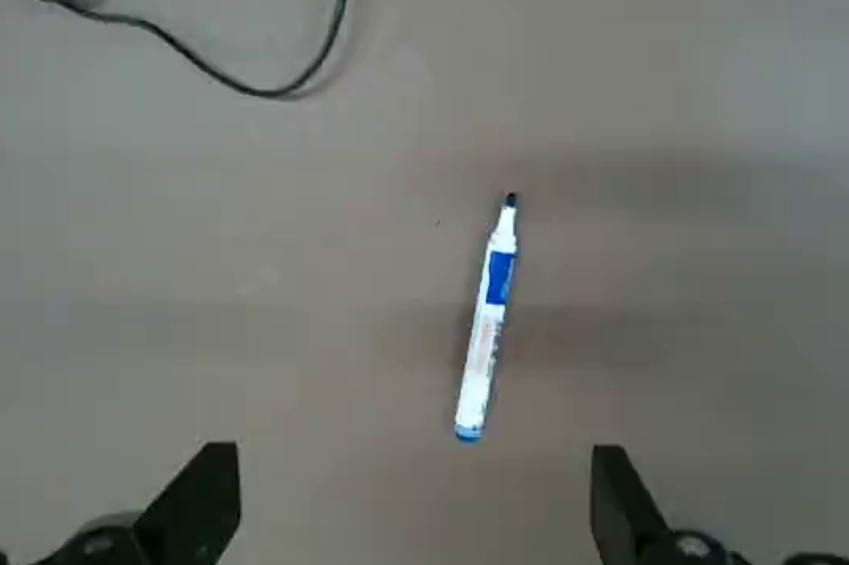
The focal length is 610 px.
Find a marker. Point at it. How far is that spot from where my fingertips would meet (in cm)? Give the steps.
Where the fingertips would meet: at (418, 455), depth ≈ 15.6 cm
Marker: at (502, 248), depth ≈ 31.6 cm
Forward = object depth - fingertip depth = 31.6 - 15.6 = 16.0 cm
Right of the fingertips ≈ 3.5 cm
Down from the fingertips ≈ -5.5 cm
Total distance = sqrt(forward^2 + right^2 + down^2) = sqrt(16.0^2 + 3.5^2 + (-5.5)^2) = 17.3 cm
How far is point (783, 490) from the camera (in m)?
0.346
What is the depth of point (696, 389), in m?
0.335
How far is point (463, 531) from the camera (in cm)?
35.4
